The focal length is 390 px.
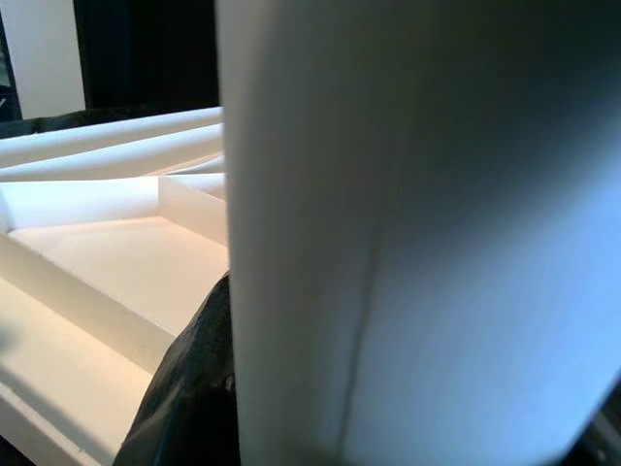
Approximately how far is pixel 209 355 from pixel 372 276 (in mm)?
32

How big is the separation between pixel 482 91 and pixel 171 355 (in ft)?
0.20

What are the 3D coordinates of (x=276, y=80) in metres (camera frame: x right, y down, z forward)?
(-0.004, -0.018, 0.047)

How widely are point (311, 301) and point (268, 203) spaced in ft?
0.05

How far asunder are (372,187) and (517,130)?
0.058 ft

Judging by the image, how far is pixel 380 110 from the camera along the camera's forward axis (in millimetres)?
44

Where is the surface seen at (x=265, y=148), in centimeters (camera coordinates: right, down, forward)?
(-0.6, -1.0, 5.1)

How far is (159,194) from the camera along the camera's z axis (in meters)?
0.30

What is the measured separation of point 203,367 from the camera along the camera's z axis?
6.3cm

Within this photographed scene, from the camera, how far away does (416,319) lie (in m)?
0.06

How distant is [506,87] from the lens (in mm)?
42

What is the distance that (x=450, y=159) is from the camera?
4.5cm

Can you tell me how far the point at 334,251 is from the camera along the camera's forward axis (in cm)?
5.1

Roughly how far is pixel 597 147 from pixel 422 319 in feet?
0.10

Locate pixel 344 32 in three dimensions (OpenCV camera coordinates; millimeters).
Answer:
(4, -21, 43)

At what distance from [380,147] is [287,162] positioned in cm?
1.2

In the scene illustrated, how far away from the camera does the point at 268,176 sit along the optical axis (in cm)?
5.2

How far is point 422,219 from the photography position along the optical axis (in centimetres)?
4.8
